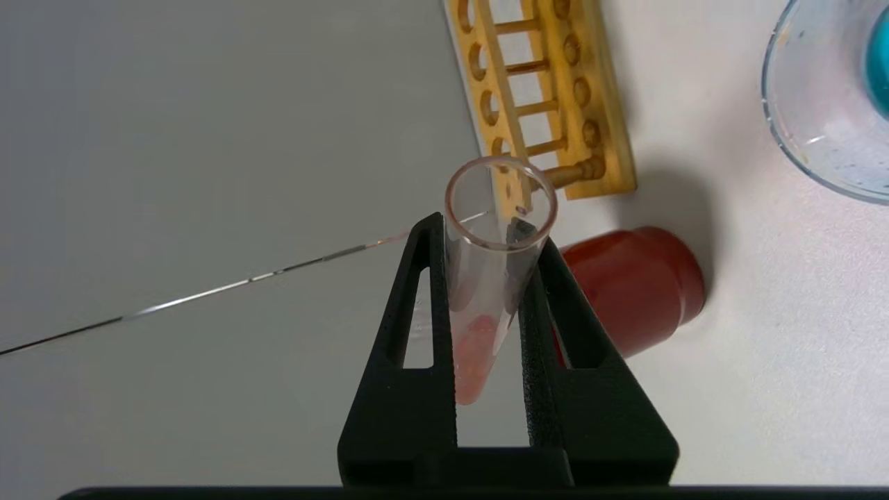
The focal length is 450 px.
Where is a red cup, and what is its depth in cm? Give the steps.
Position in the image: (634, 266)
Endpoints: (614, 232), (672, 334)
Apparent span = sqrt((672 - 614)^2 + (334 - 232)^2) = 117 px
Actual span: about 7.0 cm
Depth = focal length * actual span / apparent span = 450 * 7.0 / 117 = 26.9 cm
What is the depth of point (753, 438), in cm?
27.6
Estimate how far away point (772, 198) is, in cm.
22.4
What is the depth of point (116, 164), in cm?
38.5
